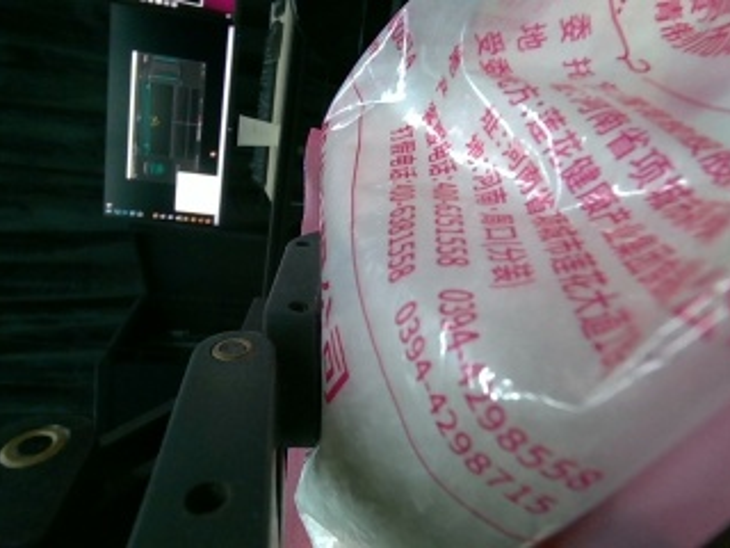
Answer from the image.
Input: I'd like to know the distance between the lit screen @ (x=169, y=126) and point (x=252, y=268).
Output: approx 59.5 cm
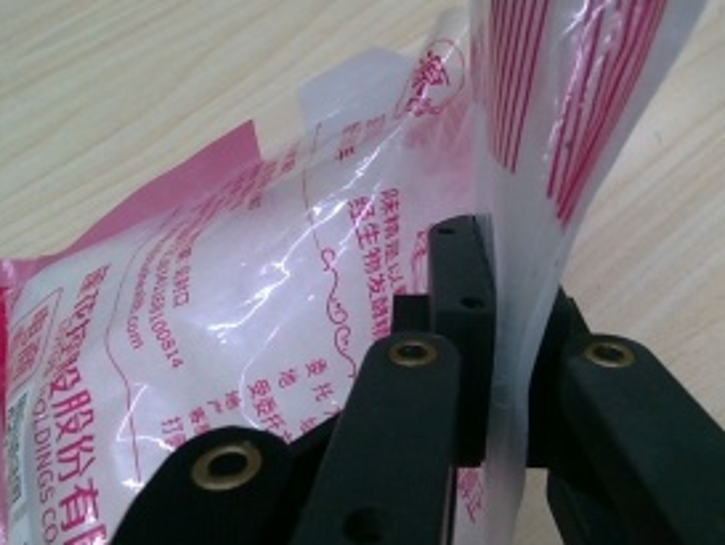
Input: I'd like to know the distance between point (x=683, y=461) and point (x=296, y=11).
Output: approx 22.2 cm
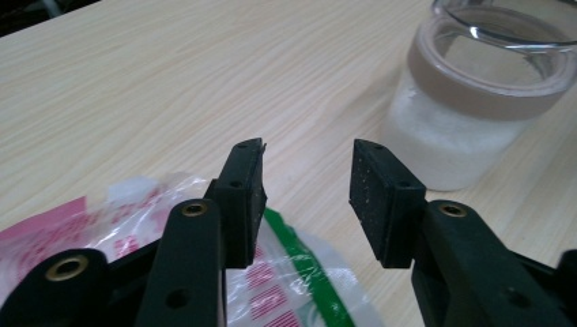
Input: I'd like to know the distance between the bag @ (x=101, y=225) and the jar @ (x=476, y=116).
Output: approx 20.6 cm
